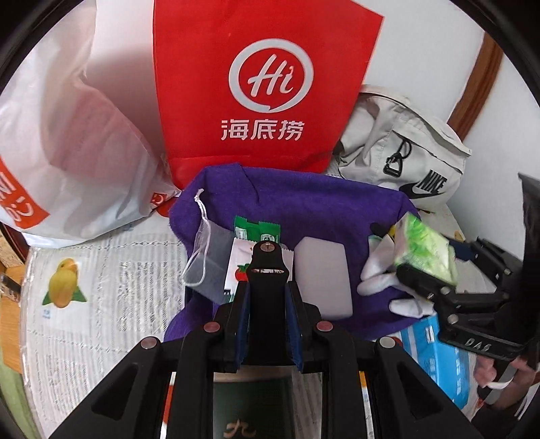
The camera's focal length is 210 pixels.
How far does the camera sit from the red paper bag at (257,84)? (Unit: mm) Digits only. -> 164
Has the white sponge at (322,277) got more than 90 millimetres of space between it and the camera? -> yes
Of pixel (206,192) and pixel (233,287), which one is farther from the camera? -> pixel (206,192)
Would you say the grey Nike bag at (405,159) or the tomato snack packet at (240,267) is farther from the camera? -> grey Nike bag
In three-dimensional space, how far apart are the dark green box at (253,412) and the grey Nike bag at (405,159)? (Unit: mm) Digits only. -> 354
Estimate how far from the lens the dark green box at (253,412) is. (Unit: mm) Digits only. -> 95
